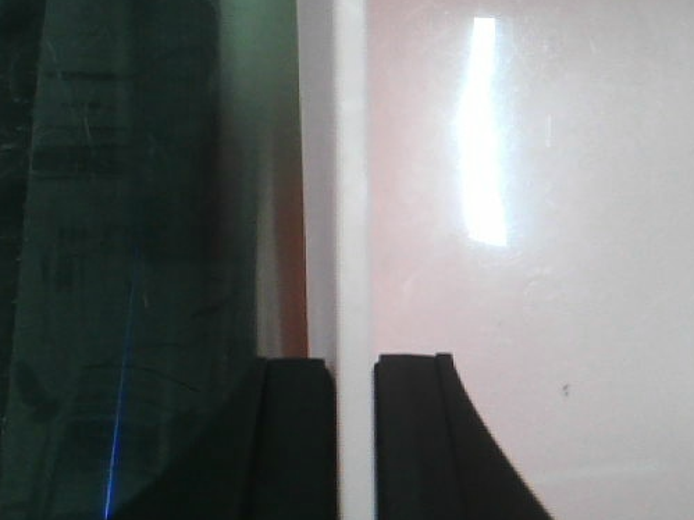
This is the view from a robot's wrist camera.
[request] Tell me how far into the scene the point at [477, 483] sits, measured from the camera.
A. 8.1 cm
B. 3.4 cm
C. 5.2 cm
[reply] A
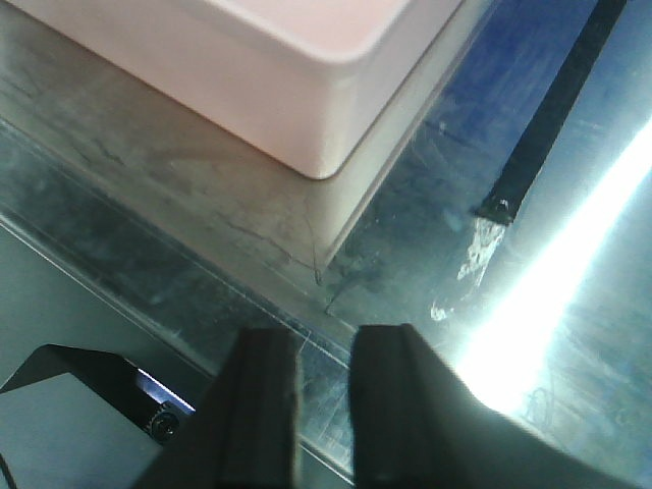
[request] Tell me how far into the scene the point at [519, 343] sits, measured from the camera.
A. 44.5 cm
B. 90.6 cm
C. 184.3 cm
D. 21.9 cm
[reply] D
